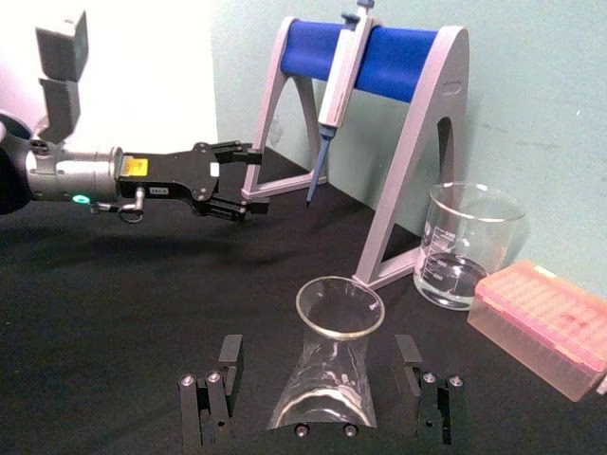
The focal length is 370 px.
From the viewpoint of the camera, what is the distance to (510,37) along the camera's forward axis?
378 mm

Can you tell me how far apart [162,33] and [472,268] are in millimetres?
940

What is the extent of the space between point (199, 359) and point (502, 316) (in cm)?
28.6

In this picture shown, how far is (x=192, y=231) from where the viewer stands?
1.723 feet

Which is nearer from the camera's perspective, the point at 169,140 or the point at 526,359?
the point at 526,359

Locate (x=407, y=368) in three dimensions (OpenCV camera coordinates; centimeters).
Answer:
(4.2, 5.5, 14.6)

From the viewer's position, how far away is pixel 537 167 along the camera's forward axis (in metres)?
0.387

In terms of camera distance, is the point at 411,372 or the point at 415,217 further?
the point at 415,217

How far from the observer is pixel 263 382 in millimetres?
316

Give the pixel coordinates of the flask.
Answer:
(333, 374)

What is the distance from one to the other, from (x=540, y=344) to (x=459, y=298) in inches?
3.41

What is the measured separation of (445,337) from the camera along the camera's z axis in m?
0.374

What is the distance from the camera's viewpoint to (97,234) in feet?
1.672

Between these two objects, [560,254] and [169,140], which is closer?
[560,254]

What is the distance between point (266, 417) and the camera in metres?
0.289

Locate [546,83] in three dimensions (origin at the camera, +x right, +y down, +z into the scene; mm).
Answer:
(240, -141, 361)

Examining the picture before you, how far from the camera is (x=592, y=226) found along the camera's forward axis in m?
0.357

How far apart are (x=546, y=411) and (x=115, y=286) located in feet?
1.423
